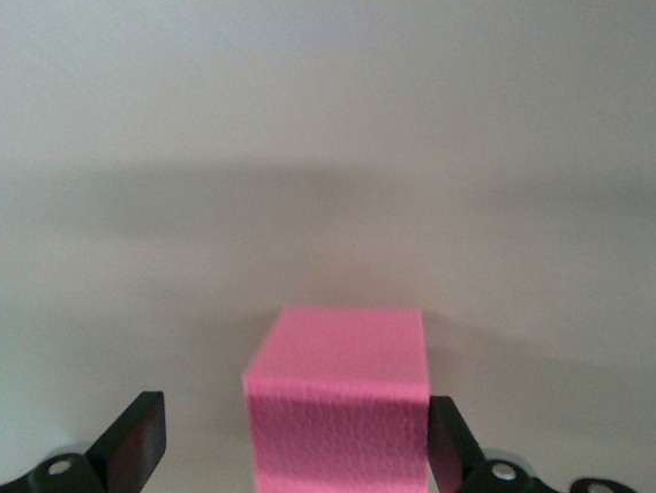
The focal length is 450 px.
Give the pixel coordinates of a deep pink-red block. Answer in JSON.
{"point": [339, 411]}
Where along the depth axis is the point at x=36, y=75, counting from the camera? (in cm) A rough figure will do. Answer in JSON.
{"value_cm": 18}
